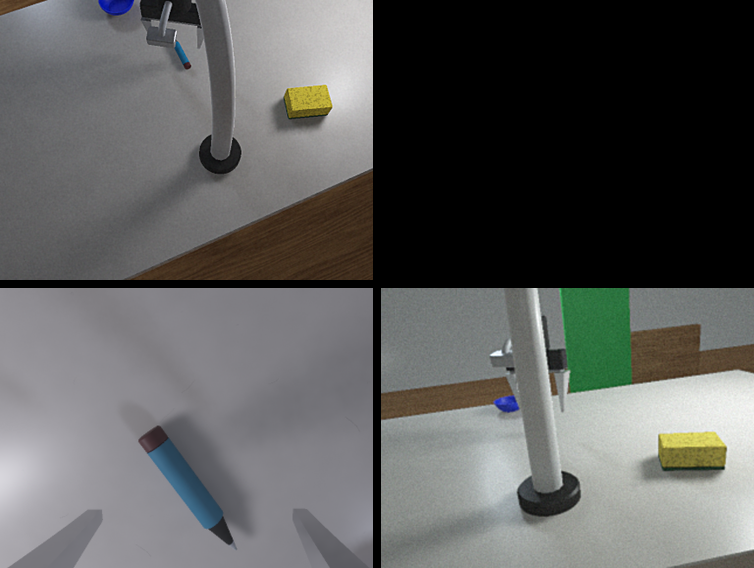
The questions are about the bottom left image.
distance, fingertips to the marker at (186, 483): 0.031 m
